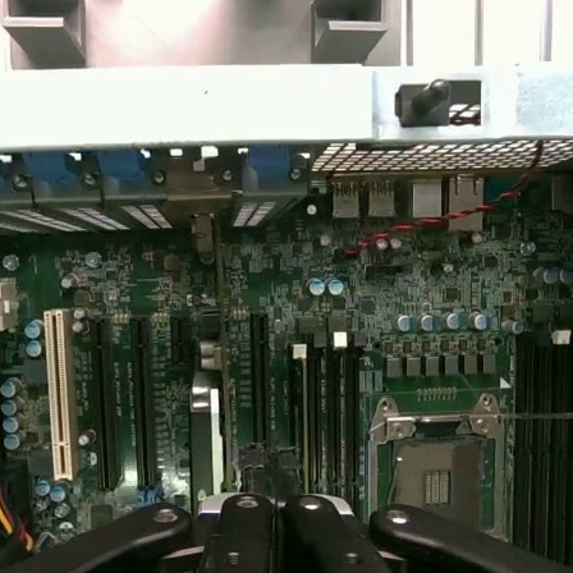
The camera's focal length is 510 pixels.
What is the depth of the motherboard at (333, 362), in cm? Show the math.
Actual size ≈ 27.6 cm
Edge pixels: (0, 368), (519, 359)
Size in pixels = √((519 − 0)² + (368 − 359)²) = 519 px
Distance = focal length × actual size ÷ size in pixels = 510 × 27.6 ÷ 519 = 27.1 cm
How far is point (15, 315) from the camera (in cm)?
25.3
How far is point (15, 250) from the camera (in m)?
0.26
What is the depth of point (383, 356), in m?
0.27
